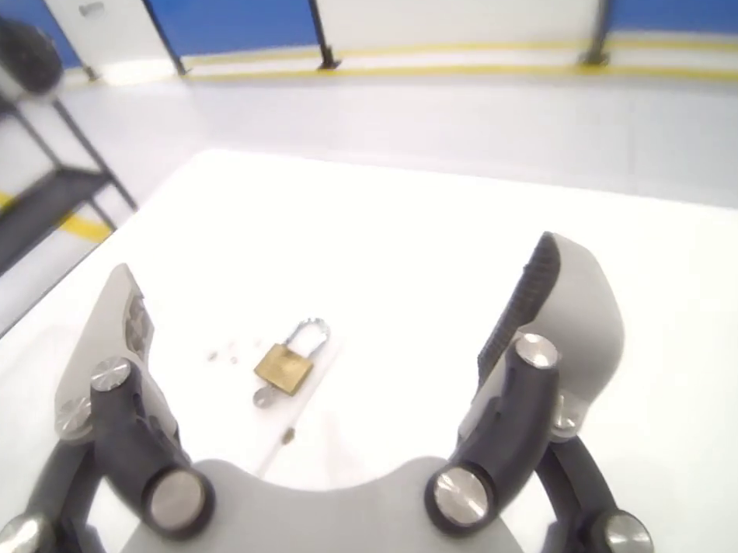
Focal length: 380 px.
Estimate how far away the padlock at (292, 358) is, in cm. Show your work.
True size ≈ 7.8 cm
Endpoints: (270, 386), (323, 320)
Size in the image = sqrt((323 - 270)^2 + (386 - 320)^2) = 85 px
Distance = focal length * true size / size in the image = 380 * 7.8 / 85 = 34.9 cm
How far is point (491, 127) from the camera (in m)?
1.542
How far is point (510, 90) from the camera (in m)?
1.670
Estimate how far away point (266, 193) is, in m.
0.544
